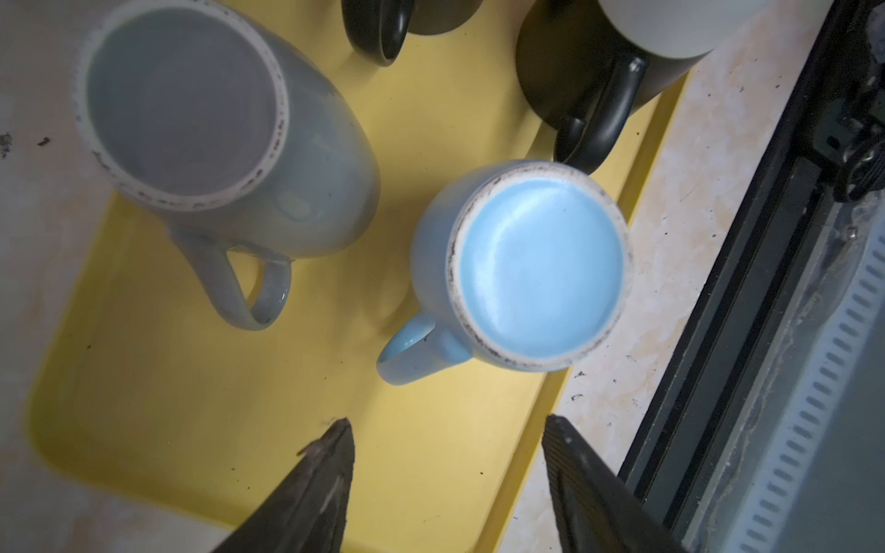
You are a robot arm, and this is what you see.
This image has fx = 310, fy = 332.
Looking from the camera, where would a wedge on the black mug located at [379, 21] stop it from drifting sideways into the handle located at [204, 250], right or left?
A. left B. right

A.

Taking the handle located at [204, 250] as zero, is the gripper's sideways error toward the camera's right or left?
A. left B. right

B.

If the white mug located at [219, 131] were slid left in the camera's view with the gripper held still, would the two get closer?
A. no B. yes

A.

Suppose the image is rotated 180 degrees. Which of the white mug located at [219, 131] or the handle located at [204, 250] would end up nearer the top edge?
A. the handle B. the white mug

A.

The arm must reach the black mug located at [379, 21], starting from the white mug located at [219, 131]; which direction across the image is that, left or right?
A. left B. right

B.

